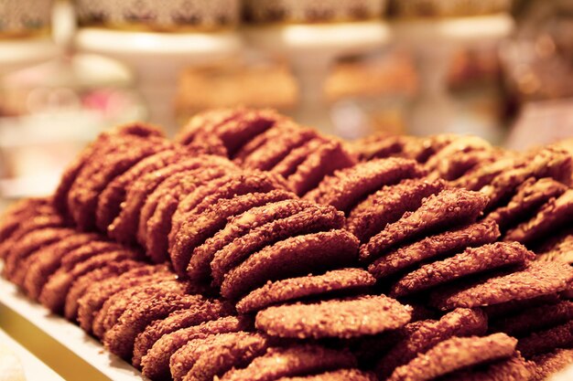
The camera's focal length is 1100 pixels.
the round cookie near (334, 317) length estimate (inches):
2.8
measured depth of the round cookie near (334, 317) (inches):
19.6
